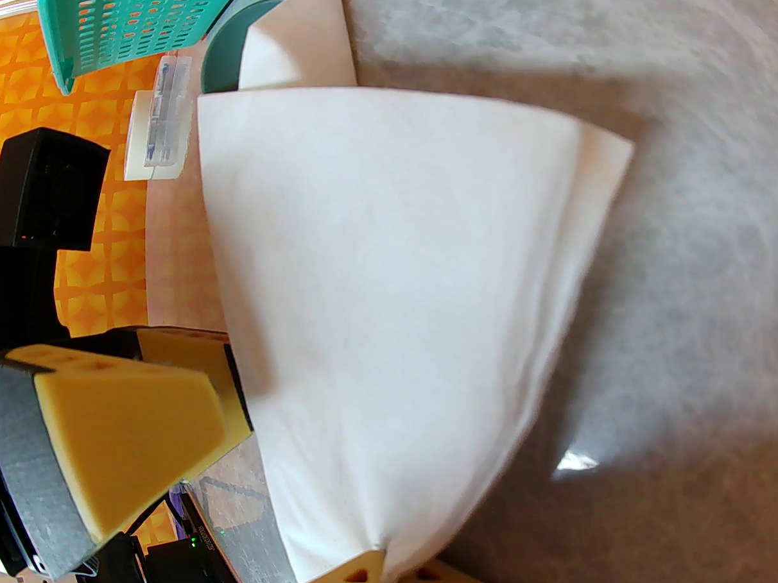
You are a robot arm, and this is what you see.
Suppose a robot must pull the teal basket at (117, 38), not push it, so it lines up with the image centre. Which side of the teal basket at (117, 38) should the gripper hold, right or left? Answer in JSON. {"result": "right"}
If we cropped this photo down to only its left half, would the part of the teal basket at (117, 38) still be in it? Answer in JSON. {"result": "yes"}
